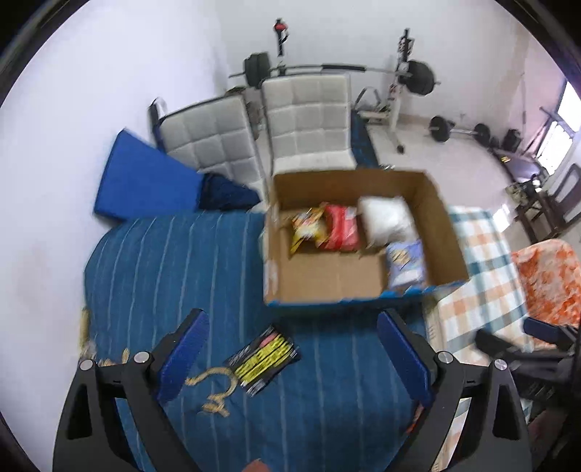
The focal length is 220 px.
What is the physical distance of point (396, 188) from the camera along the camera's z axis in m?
0.444

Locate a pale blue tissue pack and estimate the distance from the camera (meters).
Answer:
[405, 261], 0.369 meters

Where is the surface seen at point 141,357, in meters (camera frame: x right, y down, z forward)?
(-0.057, 0.042, 0.063)

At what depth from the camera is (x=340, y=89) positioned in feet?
2.588

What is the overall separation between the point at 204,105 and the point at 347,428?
104.6 centimetres

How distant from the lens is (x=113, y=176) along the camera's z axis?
1.574 ft

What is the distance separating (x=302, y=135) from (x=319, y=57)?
1.134 m

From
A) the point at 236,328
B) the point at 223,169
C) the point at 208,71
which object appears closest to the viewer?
the point at 236,328

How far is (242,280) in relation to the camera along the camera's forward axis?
0.427 metres

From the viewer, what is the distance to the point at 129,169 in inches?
21.07

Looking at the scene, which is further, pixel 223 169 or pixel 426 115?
pixel 426 115

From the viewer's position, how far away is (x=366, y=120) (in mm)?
1885

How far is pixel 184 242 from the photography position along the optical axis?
0.468m

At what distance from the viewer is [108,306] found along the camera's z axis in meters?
0.375

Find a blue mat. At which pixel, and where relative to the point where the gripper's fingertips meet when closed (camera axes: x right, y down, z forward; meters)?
[145,181], offset (-0.484, -0.250, 0.466)

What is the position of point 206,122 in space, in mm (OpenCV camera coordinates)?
(-341, -493, 740)

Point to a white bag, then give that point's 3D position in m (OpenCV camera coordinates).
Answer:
(386, 217), at (0.187, -0.057, 0.408)

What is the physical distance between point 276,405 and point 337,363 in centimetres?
13.0

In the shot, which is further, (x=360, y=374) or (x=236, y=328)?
(x=236, y=328)

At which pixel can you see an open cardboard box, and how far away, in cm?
(320, 286), 41.1 cm

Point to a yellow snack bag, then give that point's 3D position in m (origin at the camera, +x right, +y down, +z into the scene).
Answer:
[307,226], at (0.029, -0.038, 0.423)

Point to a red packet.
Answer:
(341, 226)

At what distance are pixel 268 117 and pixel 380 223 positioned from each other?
763mm
